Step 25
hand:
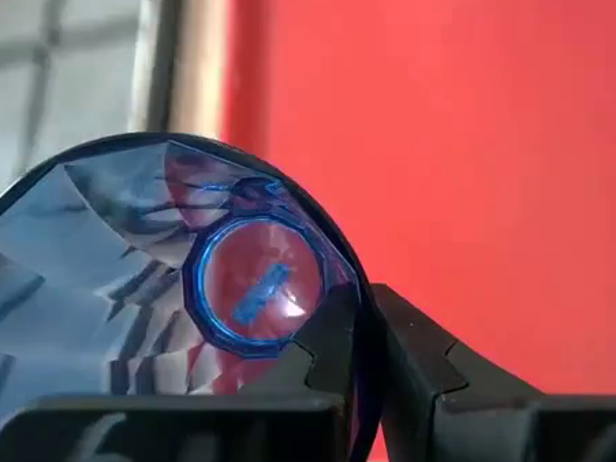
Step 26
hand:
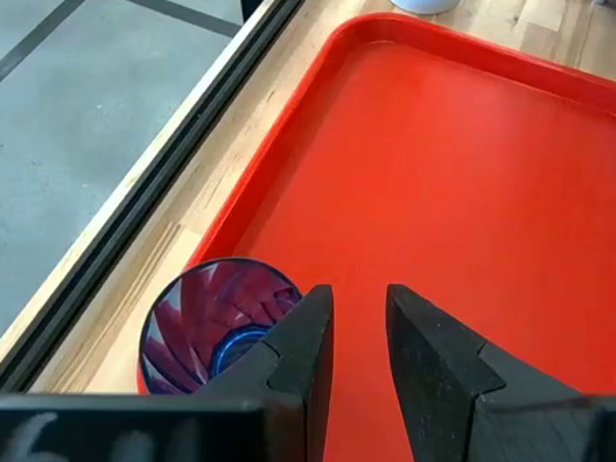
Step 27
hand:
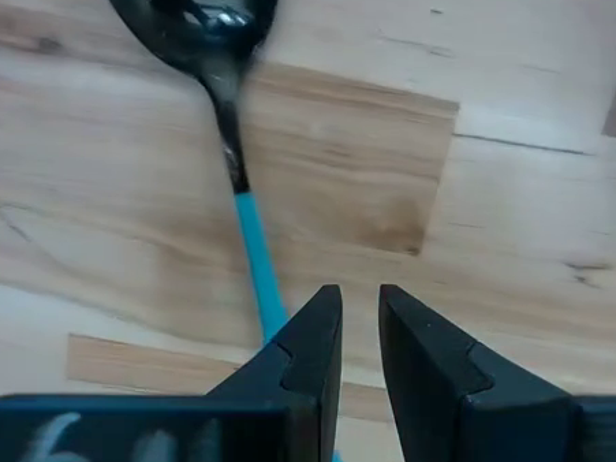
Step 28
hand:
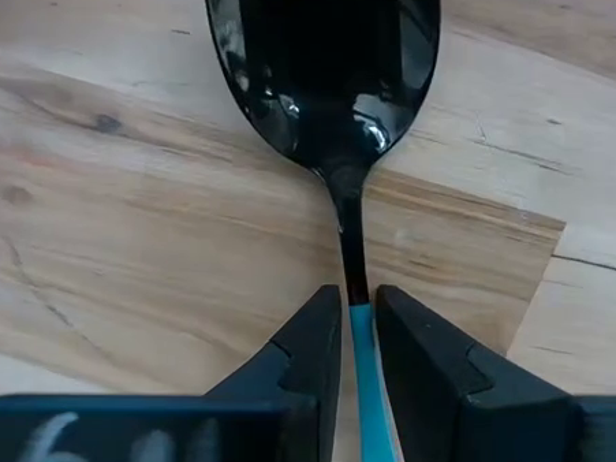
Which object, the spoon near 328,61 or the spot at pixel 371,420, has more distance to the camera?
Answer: The spot at pixel 371,420 lies farther out.
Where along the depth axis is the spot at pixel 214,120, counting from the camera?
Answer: The depth is 9.7 centimetres.
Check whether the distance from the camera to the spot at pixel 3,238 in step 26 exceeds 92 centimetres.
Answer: Yes
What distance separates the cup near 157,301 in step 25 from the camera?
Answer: About 12.0 centimetres.
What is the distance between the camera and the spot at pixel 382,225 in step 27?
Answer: The camera is 12.4 centimetres from the spot at pixel 382,225 in step 27.
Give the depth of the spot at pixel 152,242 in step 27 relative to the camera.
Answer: About 12.7 centimetres.
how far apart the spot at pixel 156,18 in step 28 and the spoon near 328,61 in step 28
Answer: Best guess: 3.7 centimetres.
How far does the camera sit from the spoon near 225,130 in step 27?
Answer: Approximately 11.7 centimetres.
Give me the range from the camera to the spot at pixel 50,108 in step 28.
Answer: That's 9.9 centimetres.
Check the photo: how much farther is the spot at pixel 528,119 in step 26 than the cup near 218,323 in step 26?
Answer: The spot at pixel 528,119 in step 26 sits 17.2 centimetres further back.
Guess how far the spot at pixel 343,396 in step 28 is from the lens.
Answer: 11.6 centimetres from the camera.
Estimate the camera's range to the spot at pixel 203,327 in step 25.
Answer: It's about 12.1 centimetres away.
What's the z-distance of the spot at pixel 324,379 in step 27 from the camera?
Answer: It's roughly 6.2 centimetres from the lens.
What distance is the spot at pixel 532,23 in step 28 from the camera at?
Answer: The camera is 8.6 centimetres from the spot at pixel 532,23 in step 28.
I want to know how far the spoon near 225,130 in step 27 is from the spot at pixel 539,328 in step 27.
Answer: Approximately 10.9 centimetres.
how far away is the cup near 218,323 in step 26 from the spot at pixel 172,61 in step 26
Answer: Just about 160.4 centimetres.
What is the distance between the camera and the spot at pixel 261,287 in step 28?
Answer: The camera is 10.8 centimetres from the spot at pixel 261,287 in step 28.
